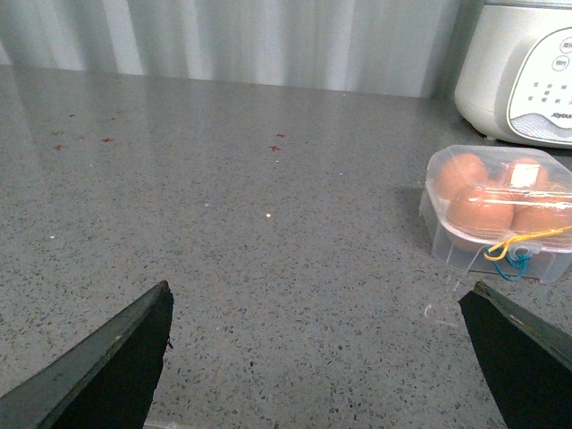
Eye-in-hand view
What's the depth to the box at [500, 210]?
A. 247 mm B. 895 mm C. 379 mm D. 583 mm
A

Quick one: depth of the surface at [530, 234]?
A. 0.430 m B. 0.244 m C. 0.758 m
B

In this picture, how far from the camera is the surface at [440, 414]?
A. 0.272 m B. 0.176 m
B

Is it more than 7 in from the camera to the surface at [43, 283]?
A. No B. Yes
B

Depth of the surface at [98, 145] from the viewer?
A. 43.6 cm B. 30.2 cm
A

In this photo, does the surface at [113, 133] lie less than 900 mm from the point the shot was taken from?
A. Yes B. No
A

